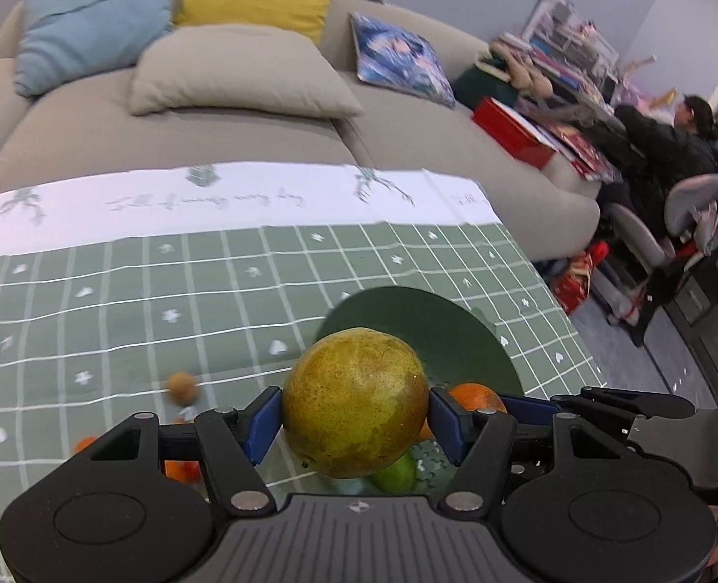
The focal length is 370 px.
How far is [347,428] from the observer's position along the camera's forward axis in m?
0.12

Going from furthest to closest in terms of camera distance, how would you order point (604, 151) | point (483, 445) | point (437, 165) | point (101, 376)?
point (604, 151)
point (437, 165)
point (101, 376)
point (483, 445)

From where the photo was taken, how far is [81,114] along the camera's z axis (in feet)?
1.57

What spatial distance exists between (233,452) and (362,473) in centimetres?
7.0

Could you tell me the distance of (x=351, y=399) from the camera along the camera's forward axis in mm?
124

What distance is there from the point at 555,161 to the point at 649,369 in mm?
1095

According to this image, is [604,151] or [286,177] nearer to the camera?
[286,177]

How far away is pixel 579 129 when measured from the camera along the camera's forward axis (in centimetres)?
123.8

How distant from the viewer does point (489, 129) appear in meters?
0.99

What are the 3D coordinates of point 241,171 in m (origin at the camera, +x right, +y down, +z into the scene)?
(-0.173, -0.179, 0.502)

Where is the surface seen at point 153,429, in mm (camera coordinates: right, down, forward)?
(-54, 36, 80)

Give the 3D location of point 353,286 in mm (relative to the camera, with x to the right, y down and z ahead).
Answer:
(-6, -6, 424)

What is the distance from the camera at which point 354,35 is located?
0.93m

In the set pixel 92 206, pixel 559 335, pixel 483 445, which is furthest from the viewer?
pixel 559 335

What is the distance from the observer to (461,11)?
118.9 centimetres

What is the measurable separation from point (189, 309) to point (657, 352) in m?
2.05

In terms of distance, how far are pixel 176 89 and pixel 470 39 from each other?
124.0 centimetres

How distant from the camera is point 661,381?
50.10 inches

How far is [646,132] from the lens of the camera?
1015 millimetres

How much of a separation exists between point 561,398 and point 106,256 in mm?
445

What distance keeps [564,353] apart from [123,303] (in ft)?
1.87

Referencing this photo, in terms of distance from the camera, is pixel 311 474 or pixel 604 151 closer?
pixel 311 474

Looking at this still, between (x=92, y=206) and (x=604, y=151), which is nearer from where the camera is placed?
(x=92, y=206)
